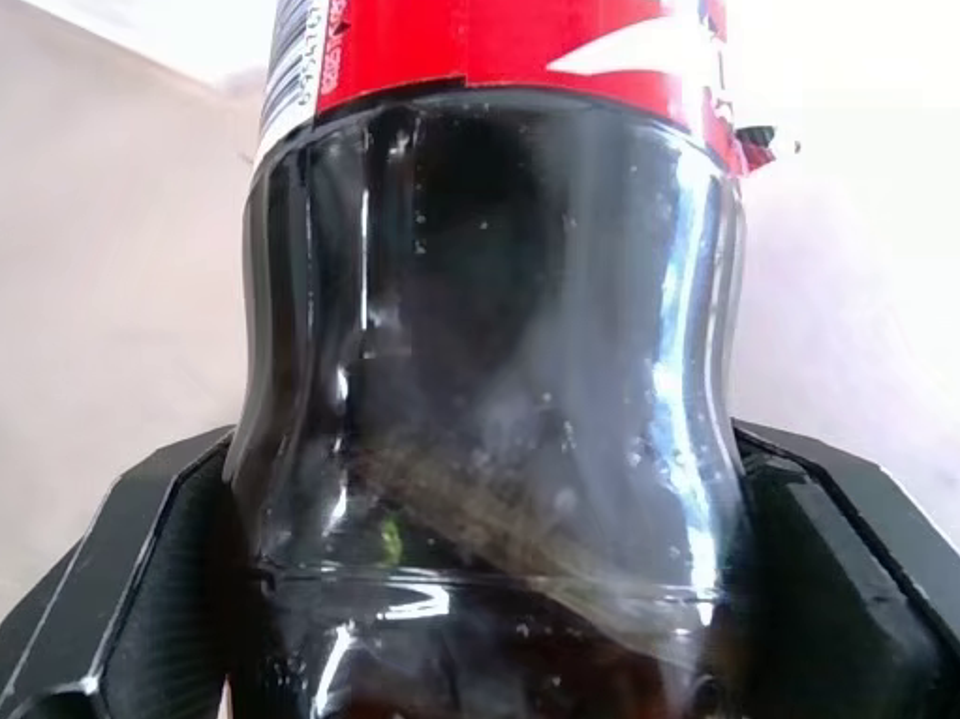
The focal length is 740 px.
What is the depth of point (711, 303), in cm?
7.3
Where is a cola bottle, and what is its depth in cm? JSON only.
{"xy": [489, 594], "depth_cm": 6.3}
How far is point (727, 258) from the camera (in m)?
0.075
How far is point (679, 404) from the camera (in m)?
0.069
